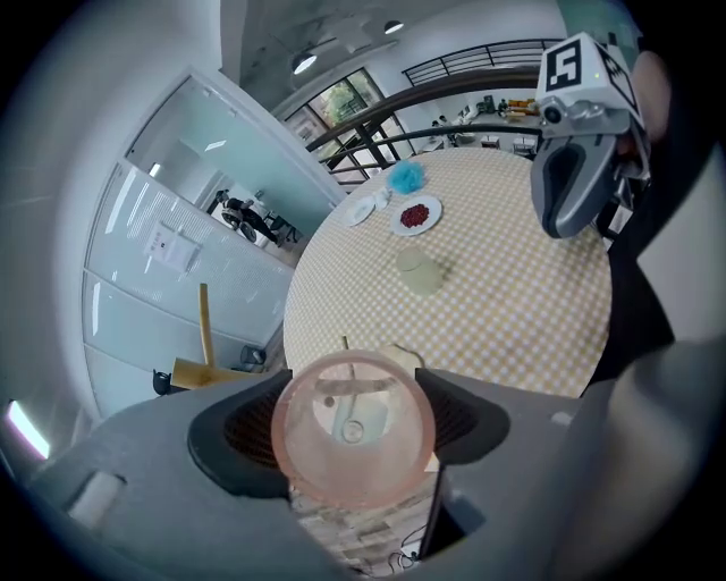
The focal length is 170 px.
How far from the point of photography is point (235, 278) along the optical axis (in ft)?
5.235

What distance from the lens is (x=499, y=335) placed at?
23.9cm

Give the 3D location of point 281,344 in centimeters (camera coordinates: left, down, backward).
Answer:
(91.5, 69.6, -192.3)

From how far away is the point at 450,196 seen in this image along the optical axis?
419mm

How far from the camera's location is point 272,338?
82.86 inches

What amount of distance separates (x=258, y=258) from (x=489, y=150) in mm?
1948

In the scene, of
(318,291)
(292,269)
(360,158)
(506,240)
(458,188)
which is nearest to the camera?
(506,240)

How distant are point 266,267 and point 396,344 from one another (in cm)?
179.6

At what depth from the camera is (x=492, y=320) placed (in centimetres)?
25.6

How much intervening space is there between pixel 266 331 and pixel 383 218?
2.180m

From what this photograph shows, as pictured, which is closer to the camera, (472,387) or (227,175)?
(472,387)

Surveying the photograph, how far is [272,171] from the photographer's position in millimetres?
1551

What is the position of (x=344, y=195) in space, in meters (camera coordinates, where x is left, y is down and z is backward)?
(0.153, -1.055, -1.839)

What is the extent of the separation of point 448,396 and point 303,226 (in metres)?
2.655

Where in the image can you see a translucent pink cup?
[353,430]

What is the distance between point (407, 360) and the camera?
31.1 cm

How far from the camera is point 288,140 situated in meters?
1.242

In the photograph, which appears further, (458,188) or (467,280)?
(458,188)
